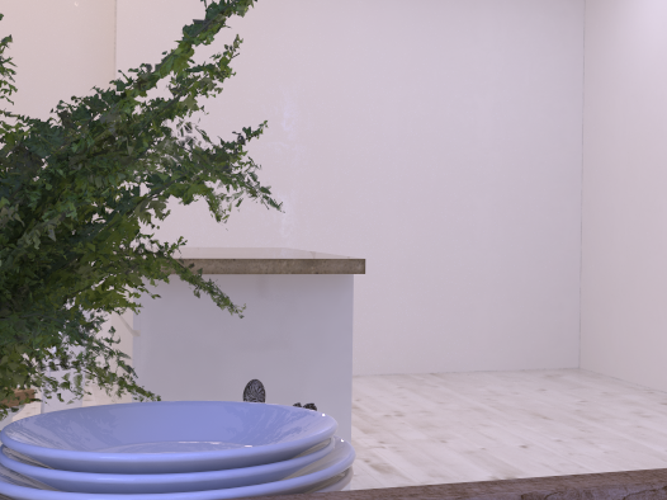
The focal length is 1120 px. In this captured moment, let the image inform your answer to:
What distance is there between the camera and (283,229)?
267 inches

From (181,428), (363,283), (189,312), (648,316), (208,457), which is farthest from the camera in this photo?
(363,283)

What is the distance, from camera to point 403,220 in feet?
22.8

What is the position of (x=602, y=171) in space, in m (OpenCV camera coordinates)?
(1.70, -0.49, 6.97)

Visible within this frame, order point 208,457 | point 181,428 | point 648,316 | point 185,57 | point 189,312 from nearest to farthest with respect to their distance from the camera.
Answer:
1. point 208,457
2. point 185,57
3. point 181,428
4. point 189,312
5. point 648,316

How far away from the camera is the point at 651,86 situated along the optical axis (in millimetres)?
6393

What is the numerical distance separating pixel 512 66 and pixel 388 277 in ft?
5.16

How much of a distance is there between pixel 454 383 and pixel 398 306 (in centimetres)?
66

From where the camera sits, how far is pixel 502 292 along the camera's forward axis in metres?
7.14

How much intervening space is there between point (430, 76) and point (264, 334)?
3.89 metres

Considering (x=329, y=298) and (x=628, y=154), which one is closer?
(x=329, y=298)

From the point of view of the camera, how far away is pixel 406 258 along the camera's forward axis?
6.97 meters

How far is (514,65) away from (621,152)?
0.93 metres

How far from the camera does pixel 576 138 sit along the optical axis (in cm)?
723

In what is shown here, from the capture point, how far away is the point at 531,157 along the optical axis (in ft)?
23.5

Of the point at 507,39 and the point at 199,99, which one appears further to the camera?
the point at 507,39

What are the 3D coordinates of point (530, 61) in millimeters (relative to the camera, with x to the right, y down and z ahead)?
(1269, -1215, 7139)

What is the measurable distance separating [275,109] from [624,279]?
2.34 m

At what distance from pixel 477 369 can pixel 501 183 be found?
3.93ft

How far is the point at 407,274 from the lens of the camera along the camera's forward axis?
6.98 metres

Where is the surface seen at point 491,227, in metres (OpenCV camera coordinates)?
(1.01, -0.14, 7.11)

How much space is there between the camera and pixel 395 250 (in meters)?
6.95
